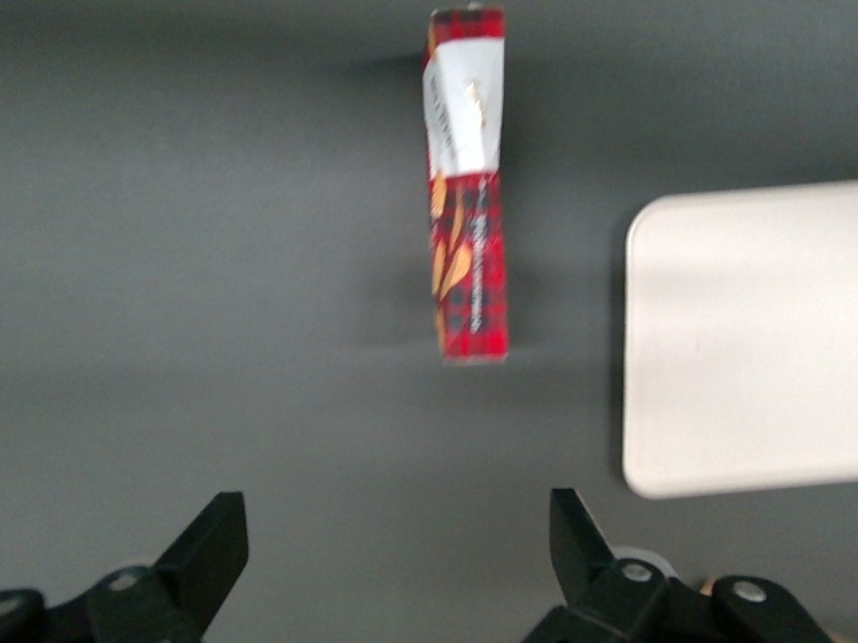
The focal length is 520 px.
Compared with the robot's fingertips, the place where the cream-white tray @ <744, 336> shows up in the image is higher.
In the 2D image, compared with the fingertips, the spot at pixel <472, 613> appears lower.
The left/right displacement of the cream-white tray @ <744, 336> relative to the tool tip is 283 millimeters to the right.
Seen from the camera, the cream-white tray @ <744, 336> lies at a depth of 447 millimeters.
